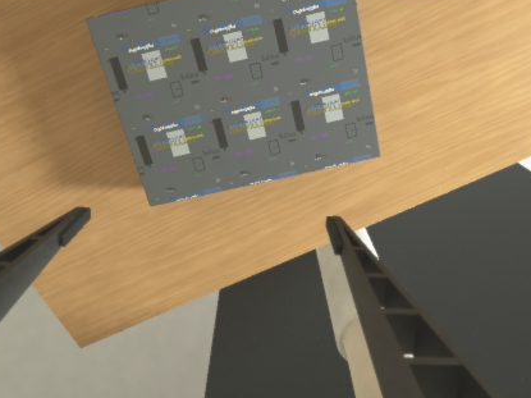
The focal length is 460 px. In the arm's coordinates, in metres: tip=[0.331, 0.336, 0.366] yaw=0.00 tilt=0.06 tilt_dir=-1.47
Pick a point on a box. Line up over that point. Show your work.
Box: at (241, 82)
Where the gripper would land: (240, 84)
Error right in the image ≈ 0.001 m
Error up in the image ≈ 0.002 m
Image right, in the arm's axes = (cos(yaw), sin(yaw)) = (cos(0.00), sin(0.00)) = (1.000, 0.000)
Image up, in the arm's axes = (-sin(yaw), cos(yaw)) = (0.000, 1.000)
Move = error right * image right + error up * image up = 0.001 * (1.000, 0.000) + 0.002 * (0.000, 1.000) = (0.001, 0.002) m
Target = tip + move = (0.331, 0.336) + (0.001, 0.002) = (0.332, 0.338) m
Length of the move = sqrt(0.001^2 + 0.002^2) = 0.002 m
Already lined up (within 0.02 m)? 0.002 < 0.02, so yes
